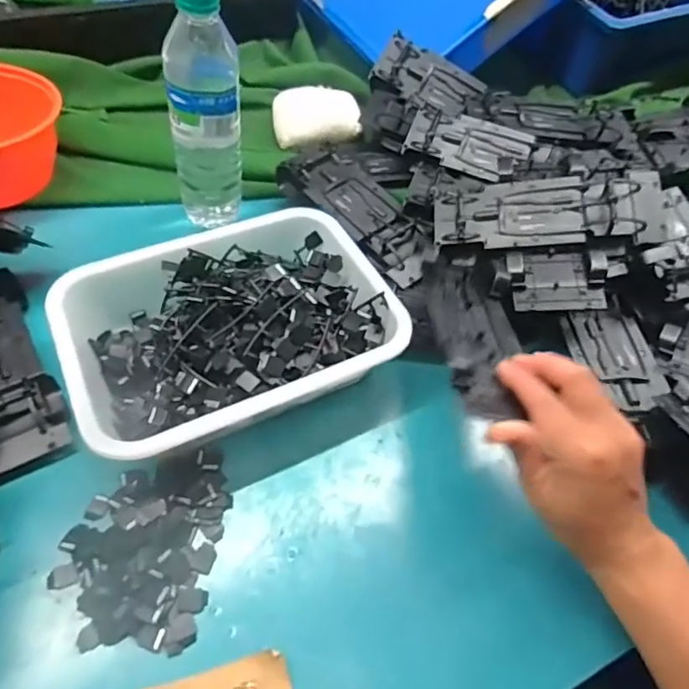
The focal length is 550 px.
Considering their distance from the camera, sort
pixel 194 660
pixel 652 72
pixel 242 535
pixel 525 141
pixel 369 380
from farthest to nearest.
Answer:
pixel 652 72
pixel 525 141
pixel 369 380
pixel 242 535
pixel 194 660

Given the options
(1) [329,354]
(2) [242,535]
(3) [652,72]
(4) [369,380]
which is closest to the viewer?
(2) [242,535]

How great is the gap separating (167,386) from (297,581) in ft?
0.559

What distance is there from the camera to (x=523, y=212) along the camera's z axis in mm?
498

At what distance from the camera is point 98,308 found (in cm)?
45.6

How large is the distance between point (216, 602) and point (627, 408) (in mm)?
323

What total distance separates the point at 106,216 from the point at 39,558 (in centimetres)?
33.7

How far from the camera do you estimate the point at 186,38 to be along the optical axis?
1.394 ft

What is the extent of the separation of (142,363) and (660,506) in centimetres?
40.6

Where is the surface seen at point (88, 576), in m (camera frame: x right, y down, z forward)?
(-0.159, 0.143, 0.341)

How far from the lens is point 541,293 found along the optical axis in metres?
0.458

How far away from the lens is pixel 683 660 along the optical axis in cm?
30.1

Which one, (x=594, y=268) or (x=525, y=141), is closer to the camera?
(x=594, y=268)

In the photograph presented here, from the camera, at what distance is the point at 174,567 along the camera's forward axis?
35.5 centimetres

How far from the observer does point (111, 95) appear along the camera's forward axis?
0.663 m

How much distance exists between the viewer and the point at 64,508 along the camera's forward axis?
38.2 centimetres

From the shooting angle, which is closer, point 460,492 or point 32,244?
point 460,492

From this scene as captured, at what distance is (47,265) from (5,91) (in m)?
0.237

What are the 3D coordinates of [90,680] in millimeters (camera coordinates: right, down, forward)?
(-146, 194, 318)

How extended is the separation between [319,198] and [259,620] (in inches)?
14.68

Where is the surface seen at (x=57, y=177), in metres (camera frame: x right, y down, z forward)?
(-0.306, -0.178, 0.587)

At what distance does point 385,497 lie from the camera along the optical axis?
1.335 ft

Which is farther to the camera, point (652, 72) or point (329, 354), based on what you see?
point (652, 72)
